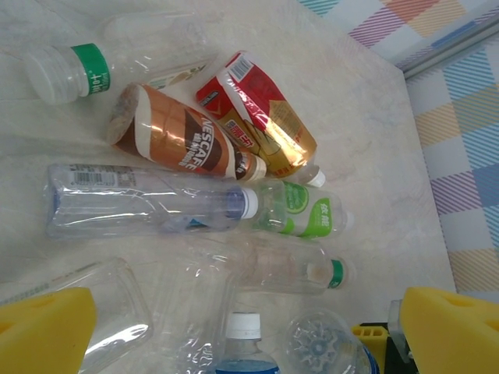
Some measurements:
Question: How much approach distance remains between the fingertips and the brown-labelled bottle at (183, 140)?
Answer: 17.8 centimetres

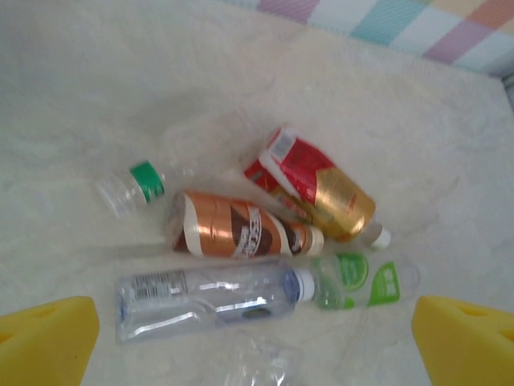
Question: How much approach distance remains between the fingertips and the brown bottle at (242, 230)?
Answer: 17.0 centimetres

